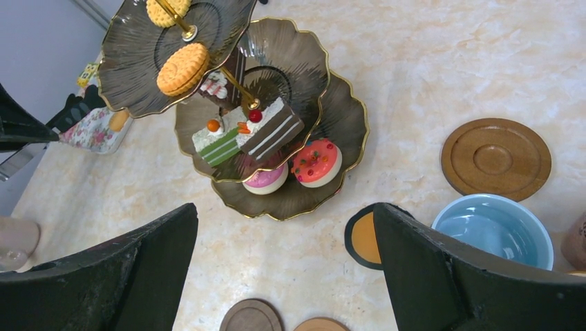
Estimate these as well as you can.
Prompt: If you counted objects on each side of the photo's vertical midline, which side's count, right or left, would include the light blue mug?
Response: right

Prompt: Suppose the light blue mug moved straight down the image without any sideways drift. Would it end up in the left half of the frame?
Response: no

